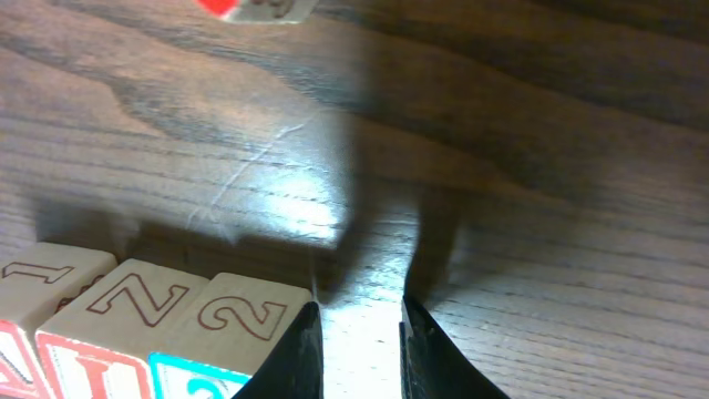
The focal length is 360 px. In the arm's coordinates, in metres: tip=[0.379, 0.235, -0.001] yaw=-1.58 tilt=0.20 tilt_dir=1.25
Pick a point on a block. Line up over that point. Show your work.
Block: at (52, 272)
Going straight down, the gripper lands at: (355, 311)
Offset right in the image ≈ -0.084 m
Offset up in the image ≈ 0.011 m
Image right, in the arm's axes = (cos(yaw), sin(yaw)) = (cos(-1.58), sin(-1.58)) = (-0.009, -1.000)
Image up, in the arm's axes = (-sin(yaw), cos(yaw)) = (1.000, -0.009)
Move = offset right × image right + offset up × image up = -0.084 × (-0.009, -1.000) + 0.011 × (1.000, -0.009) = (0.012, 0.084) m
Goal = tip + move = (0.379, 0.235) + (0.012, 0.084) = (0.391, 0.319) m
Length of the move = √(0.012² + 0.084²) = 0.085 m
Lined up already (within 0.02 m)? 0.085 ≥ 0.02, so no
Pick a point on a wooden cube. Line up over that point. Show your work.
Wooden cube: at (225, 336)
Going straight down, the gripper lands at: (355, 311)
Offset right in the image ≈ -0.028 m
Offset up in the image ≈ 0.005 m, ignoring height (the point only appears below the landing spot because of the viewpoint)
Image right, in the arm's axes = (cos(yaw), sin(yaw)) = (cos(-1.58), sin(-1.58)) = (-0.009, -1.000)
Image up, in the arm's axes = (-sin(yaw), cos(yaw)) = (1.000, -0.009)
Move = offset right × image right + offset up × image up = -0.028 × (-0.009, -1.000) + 0.005 × (1.000, -0.009) = (0.005, 0.028) m
Goal = tip + move = (0.379, 0.235) + (0.005, 0.028) = (0.384, 0.263) m
Length of the move = √(0.005² + 0.028²) = 0.028 m
Lined up already (within 0.02 m)? 0.028 ≥ 0.02, so no
